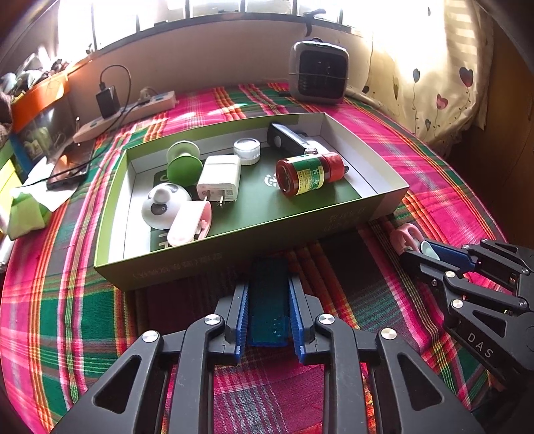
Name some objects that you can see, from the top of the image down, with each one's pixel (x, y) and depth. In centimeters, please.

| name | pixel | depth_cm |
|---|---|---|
| green round plastic object | [179, 148] | 17.1 |
| small clear round container | [248, 149] | 18.8 |
| green round plastic object | [184, 170] | 16.4 |
| red-capped glass jar | [299, 174] | 15.1 |
| white power adapter | [219, 181] | 15.5 |
| white round toy | [162, 204] | 13.9 |
| green cardboard box | [131, 254] | 13.2 |

